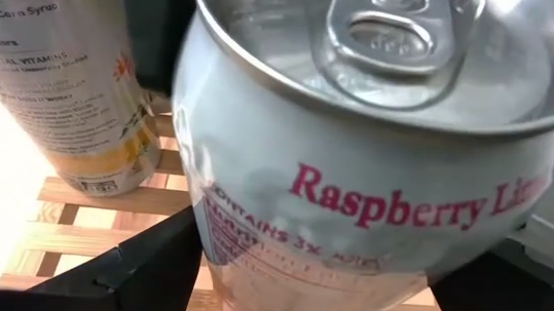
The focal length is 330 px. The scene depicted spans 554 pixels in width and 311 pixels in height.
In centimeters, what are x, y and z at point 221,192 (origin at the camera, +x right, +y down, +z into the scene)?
(-1.0, 0.7, 6.1)

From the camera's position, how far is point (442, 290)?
88mm

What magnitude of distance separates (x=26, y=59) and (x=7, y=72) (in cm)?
1.1

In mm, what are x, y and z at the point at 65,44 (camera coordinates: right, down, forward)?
(-66, -35, 105)

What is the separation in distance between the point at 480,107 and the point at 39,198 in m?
0.20

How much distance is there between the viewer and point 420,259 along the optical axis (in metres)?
0.06

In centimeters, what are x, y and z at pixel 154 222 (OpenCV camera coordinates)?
(-6.7, 3.7, 18.2)

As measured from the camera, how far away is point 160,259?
74 millimetres

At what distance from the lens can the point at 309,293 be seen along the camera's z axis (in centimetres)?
7.0

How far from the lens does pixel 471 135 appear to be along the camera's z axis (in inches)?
1.80

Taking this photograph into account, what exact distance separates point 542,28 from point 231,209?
66mm

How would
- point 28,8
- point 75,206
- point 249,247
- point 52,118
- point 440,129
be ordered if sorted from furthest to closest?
point 75,206, point 52,118, point 28,8, point 249,247, point 440,129

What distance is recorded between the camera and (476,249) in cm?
6.1

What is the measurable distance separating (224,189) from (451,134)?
1.48 inches

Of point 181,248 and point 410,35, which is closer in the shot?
point 410,35

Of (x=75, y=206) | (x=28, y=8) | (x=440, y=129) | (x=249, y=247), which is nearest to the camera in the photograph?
(x=440, y=129)

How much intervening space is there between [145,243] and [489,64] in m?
0.08

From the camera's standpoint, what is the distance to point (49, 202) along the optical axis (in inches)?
6.87

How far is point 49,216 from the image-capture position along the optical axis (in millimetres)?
171

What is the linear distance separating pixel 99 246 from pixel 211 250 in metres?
0.12

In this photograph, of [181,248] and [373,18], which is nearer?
[373,18]

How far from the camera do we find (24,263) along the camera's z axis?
6.24 inches

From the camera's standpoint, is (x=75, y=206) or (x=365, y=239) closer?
(x=365, y=239)
